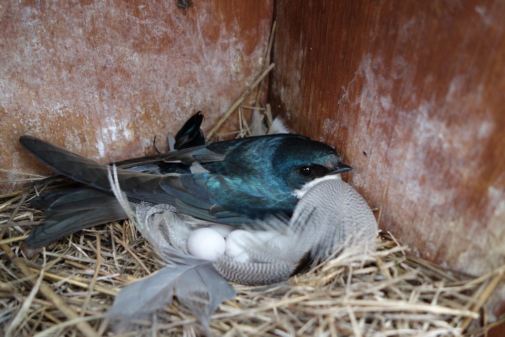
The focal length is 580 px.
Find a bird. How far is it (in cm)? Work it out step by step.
Location: (183, 181)
Edge pixels: (32, 202), (347, 166)
Size in pixels = √((347 − 32)² + (202 − 166)²) = 317 px
True size ≈ 13.5 cm
Distance = focal length × true size ÷ size in pixels = 580 × 13.5 ÷ 317 = 24.7 cm
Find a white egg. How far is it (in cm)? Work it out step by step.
Location: (206, 244)
Edge pixels: (188, 240), (226, 248)
Size in pixels = √((226 − 188)² + (248 − 240)²) = 39 px
True size ≈ 1.6 cm
Distance = focal length × true size ÷ size in pixels = 580 × 1.6 ÷ 39 = 23.8 cm
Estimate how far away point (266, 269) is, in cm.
21.8
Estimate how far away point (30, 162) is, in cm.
26.4
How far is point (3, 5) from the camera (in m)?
0.233
